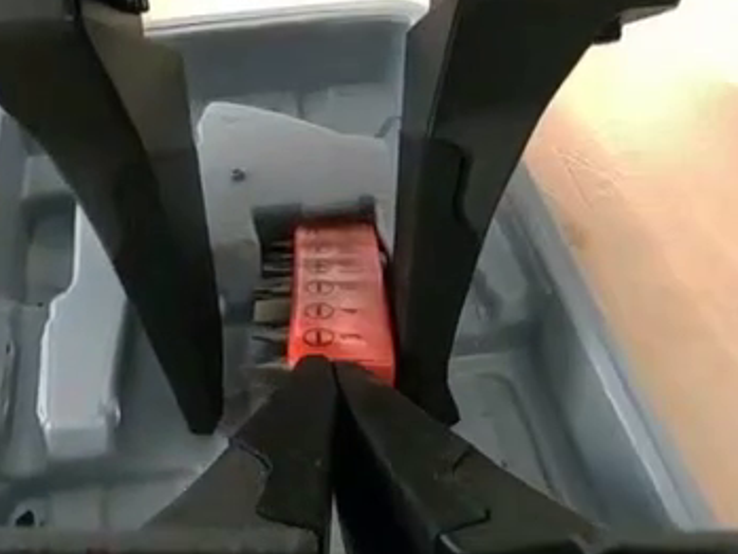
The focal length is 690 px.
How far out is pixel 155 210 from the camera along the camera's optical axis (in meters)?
0.11

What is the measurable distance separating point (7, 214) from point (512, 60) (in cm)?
12.0

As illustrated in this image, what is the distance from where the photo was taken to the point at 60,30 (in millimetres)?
87

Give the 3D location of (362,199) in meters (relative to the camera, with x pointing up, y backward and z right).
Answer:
(0.017, -0.154, -0.002)

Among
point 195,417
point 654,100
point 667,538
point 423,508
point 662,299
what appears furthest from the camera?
point 654,100

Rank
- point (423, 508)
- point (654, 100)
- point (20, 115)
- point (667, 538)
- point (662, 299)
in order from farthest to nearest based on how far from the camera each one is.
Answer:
point (654, 100) → point (662, 299) → point (20, 115) → point (423, 508) → point (667, 538)

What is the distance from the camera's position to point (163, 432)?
0.435 ft

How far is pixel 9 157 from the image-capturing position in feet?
0.53

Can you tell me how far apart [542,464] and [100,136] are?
0.10 meters

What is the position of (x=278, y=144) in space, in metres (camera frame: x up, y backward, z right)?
(0.032, -0.162, -0.022)

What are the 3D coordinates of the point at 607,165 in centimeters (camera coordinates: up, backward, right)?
(3.0, -19.7, 6.4)

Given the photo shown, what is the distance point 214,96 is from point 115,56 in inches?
3.99

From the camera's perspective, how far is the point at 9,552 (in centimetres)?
3.3

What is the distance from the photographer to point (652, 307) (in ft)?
0.55

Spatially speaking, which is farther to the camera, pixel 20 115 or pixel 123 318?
pixel 123 318

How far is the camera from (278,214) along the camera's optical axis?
0.15 metres

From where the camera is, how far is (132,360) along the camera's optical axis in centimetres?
13.8

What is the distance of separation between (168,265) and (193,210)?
0.62 inches

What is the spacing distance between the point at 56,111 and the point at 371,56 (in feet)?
0.40

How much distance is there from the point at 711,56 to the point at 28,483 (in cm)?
23.1

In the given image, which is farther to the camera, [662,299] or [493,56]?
[662,299]

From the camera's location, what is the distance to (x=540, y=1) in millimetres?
91

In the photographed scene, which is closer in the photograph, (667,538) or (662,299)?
(667,538)
